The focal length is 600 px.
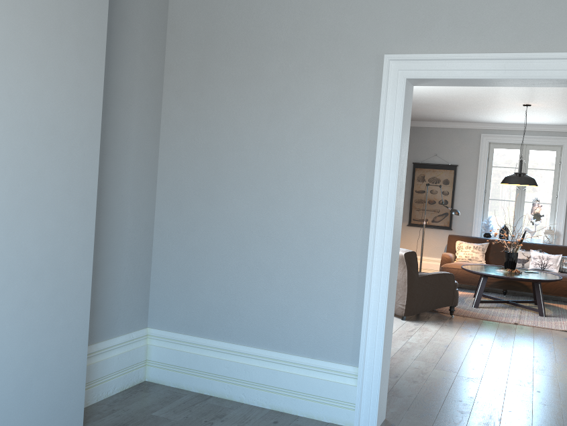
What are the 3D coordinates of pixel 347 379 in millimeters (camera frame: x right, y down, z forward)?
(386, 999, 3547)

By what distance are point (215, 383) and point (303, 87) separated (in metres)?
1.98

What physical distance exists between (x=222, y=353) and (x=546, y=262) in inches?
260

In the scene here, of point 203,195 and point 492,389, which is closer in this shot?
point 203,195

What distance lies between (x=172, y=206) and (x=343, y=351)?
4.92 ft

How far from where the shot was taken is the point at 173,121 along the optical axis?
4.04m

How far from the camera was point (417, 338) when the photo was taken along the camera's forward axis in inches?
230

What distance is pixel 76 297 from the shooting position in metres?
3.08

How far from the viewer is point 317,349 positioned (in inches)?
144

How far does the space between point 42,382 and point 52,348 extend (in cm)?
16

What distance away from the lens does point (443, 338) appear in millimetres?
5926

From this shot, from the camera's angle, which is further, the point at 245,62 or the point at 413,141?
the point at 413,141

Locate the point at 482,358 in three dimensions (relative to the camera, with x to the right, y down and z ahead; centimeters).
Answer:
(178, 130, 528)

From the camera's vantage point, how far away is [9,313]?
2697mm

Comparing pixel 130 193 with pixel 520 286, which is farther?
pixel 520 286

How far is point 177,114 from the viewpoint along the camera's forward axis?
4.03 meters

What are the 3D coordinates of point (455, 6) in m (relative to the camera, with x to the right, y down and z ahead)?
(0.96, -1.15, 3.30)

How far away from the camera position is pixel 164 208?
4080mm

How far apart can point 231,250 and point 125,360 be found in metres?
0.98

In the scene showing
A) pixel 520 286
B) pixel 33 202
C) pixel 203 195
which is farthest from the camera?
pixel 520 286

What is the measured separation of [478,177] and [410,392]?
664 cm

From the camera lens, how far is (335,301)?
142 inches

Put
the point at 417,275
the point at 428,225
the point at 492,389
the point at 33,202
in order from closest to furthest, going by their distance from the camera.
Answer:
the point at 33,202 → the point at 492,389 → the point at 417,275 → the point at 428,225
